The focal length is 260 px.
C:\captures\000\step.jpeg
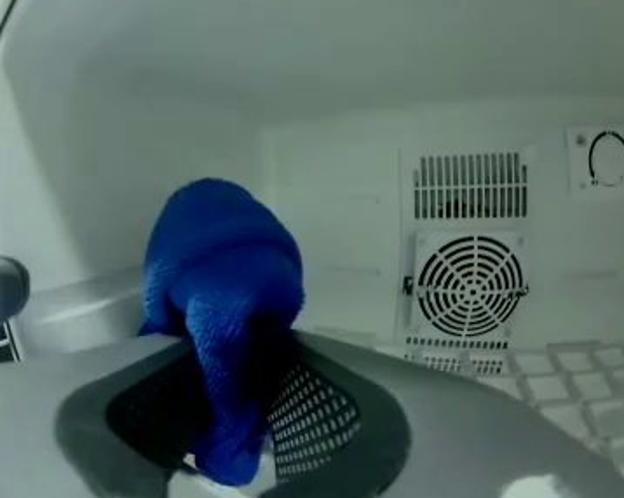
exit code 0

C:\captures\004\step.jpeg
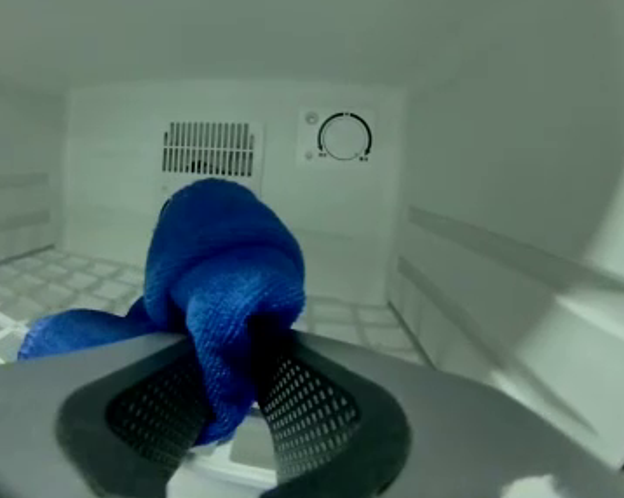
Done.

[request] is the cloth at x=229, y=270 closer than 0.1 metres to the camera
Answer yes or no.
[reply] Yes
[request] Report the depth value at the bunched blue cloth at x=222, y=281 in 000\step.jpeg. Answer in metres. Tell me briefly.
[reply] Roughly 0.077 metres.
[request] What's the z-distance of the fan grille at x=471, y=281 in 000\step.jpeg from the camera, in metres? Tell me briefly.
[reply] 0.197 metres.
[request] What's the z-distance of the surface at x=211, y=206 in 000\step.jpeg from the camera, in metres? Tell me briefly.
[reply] It's roughly 0.087 metres from the lens.
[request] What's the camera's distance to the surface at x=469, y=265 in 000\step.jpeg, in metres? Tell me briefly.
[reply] Its depth is about 0.195 metres.
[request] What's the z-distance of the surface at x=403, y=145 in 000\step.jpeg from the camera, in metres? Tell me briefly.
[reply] Its depth is about 0.197 metres.
